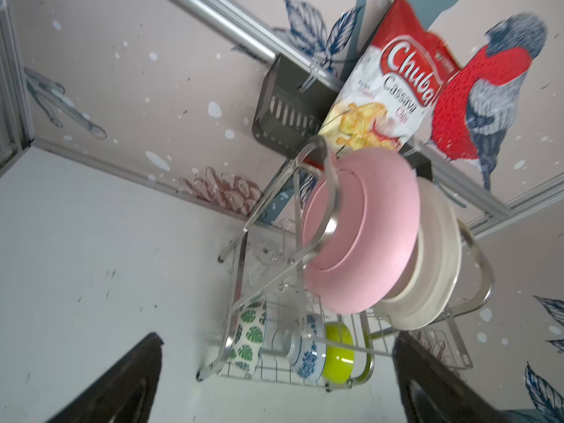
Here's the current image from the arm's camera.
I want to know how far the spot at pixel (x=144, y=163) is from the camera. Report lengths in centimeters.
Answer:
Approx. 58.8 cm
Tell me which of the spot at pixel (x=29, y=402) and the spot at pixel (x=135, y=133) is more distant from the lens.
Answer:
The spot at pixel (x=135, y=133)
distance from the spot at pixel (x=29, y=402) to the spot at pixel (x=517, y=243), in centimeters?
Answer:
Approx. 110.0 cm
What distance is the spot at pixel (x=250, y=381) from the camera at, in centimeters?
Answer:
Approx. 48.9 cm
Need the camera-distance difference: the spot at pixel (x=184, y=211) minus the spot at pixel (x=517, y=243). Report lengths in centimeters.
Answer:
Approx. -9.4 cm
